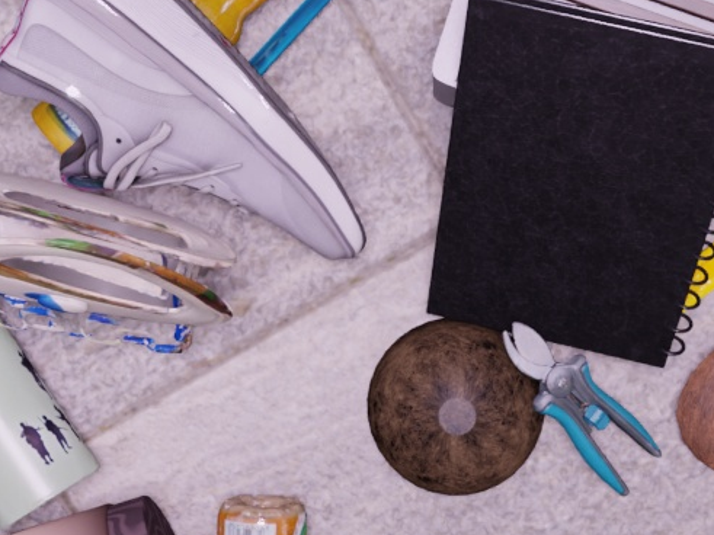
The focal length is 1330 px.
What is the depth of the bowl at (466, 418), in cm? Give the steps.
Opposite edges: (367, 415), (543, 417)
Real size ≈ 11.6 cm
Size in the image = √((543 - 367)² + (417 - 415)²) = 176 px
Depth = focal length × real size / size in the image = 1330 × 11.6 / 176 = 87.7 cm
